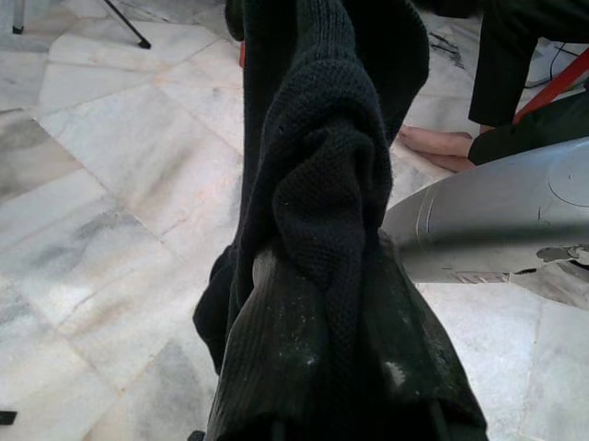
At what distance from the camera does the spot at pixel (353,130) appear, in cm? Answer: about 6.7 cm
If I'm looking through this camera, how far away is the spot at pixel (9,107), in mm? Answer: about 1029 mm
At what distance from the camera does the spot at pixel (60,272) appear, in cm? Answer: about 82.3 cm
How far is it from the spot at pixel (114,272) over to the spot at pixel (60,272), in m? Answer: about 0.117 m
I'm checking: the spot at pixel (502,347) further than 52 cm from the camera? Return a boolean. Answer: true
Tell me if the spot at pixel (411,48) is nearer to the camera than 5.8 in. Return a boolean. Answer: true
